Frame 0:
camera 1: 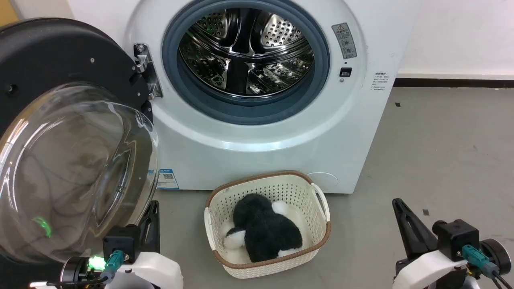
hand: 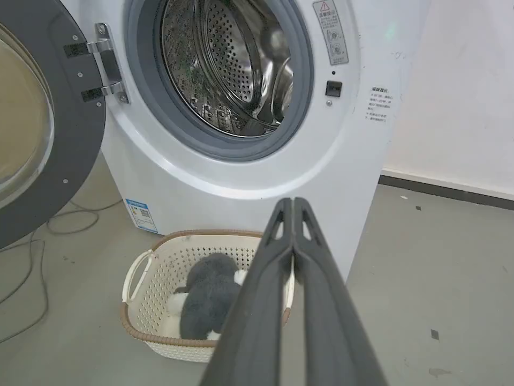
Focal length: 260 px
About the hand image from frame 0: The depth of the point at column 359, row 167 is 41.2 cm.
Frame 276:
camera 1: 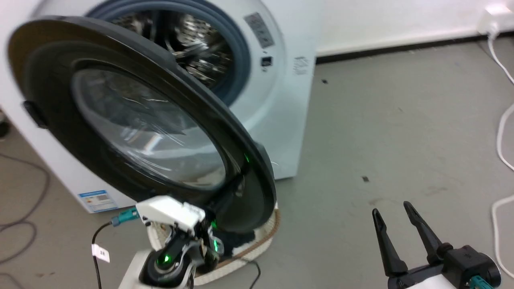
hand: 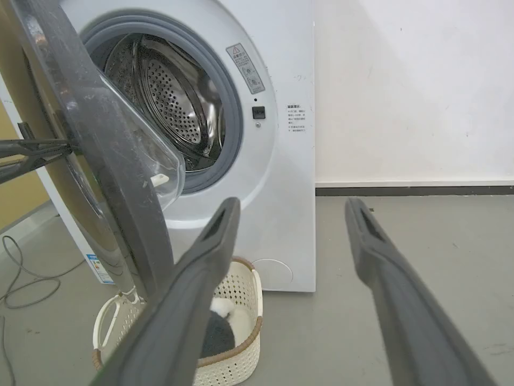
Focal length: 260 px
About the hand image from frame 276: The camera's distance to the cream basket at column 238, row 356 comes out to 44.9 cm.
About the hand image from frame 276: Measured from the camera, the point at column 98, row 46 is 46.8 cm away.
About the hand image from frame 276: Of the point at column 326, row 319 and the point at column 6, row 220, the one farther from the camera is the point at column 6, row 220.
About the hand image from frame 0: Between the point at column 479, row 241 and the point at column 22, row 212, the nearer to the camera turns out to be the point at column 22, row 212.
